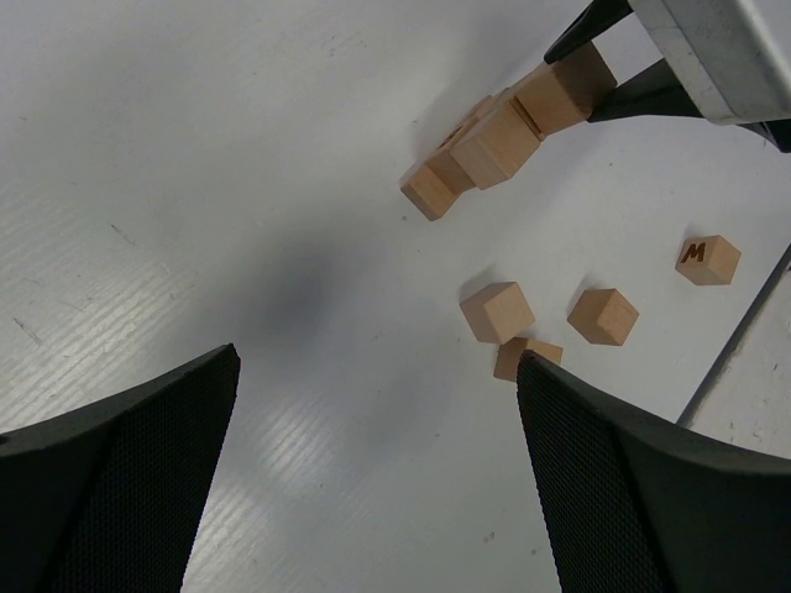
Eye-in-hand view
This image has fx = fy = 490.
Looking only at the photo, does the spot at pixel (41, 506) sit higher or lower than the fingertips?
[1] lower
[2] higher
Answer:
1
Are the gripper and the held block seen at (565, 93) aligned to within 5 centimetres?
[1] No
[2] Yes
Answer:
1
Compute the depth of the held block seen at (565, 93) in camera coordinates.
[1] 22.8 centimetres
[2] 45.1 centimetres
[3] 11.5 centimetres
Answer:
1
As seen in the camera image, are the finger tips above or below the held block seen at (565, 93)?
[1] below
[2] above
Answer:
1
